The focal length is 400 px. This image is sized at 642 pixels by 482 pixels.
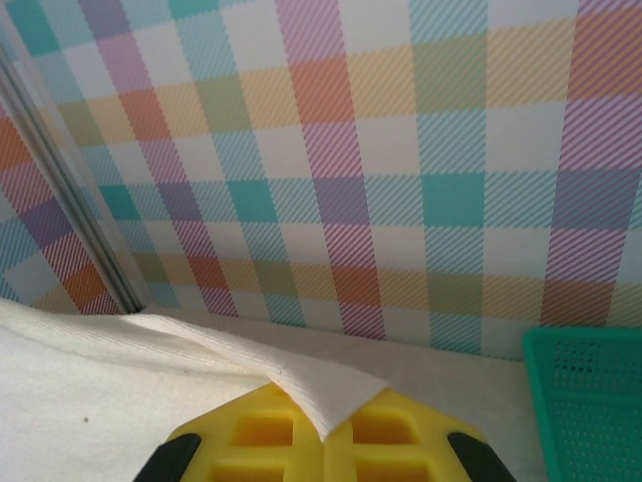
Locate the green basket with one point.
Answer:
(592, 403)

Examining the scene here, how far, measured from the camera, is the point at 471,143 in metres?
0.527

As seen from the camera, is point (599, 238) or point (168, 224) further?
point (168, 224)

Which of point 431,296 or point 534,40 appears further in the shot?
point 431,296

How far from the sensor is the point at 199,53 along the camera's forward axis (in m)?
0.603

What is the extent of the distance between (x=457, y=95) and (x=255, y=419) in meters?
0.521

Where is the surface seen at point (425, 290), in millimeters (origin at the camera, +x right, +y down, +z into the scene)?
(190, 84, 685)

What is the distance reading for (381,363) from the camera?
726 millimetres

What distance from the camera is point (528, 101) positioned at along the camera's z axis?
47.7 centimetres

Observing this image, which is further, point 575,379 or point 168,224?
point 168,224

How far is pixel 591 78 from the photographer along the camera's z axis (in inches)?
17.42

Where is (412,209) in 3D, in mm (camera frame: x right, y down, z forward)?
(149, -51, 611)

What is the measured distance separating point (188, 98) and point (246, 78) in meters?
0.122

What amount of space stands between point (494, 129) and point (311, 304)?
0.474m

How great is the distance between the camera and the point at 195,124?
0.677 meters

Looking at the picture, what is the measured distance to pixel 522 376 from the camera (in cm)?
64.6

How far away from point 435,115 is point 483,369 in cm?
43.2

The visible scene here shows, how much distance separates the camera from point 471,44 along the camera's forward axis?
0.467 metres
